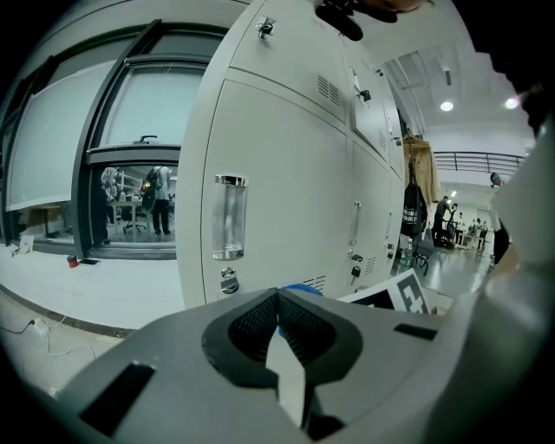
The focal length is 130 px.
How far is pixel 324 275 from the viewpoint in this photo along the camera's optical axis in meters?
0.27

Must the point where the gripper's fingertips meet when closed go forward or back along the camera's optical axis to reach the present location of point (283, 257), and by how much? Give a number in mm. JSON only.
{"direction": "forward", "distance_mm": 99}

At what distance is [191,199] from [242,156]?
83mm

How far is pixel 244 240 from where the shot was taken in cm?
17.4

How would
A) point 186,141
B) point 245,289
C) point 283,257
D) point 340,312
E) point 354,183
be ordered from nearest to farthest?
point 340,312 < point 186,141 < point 245,289 < point 283,257 < point 354,183

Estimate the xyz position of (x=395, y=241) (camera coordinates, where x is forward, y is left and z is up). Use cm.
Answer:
(54.0, -62.1, -9.4)

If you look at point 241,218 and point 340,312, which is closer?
point 340,312

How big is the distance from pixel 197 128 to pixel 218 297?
22.7 centimetres

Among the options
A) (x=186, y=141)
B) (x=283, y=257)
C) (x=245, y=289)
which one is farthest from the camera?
(x=283, y=257)

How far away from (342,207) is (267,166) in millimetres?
182

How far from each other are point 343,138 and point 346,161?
54 mm

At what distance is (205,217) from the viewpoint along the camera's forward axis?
0.15 metres

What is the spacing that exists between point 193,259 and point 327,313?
155 mm

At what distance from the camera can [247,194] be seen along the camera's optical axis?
0.17 m

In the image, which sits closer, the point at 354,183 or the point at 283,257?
the point at 283,257

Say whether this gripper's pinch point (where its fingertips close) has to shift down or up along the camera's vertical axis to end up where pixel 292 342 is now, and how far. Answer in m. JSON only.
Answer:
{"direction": "down", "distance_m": 0.038}

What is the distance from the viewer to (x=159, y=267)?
1.979ft

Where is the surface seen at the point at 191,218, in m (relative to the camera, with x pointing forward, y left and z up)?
(0.137, 0.100, 0.006)

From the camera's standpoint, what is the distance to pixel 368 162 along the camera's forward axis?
29.9 centimetres

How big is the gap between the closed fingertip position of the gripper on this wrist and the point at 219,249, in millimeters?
97

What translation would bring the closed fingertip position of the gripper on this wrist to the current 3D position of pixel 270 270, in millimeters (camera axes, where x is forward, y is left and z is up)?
(92, 17, -21)

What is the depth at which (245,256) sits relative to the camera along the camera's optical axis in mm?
178

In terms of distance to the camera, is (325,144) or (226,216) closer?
(226,216)

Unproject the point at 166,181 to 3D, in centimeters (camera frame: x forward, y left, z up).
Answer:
(69.4, 73.6, 28.0)

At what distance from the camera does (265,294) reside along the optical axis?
9.7 centimetres

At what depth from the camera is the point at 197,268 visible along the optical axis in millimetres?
148

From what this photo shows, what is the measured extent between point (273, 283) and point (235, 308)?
5.62 inches
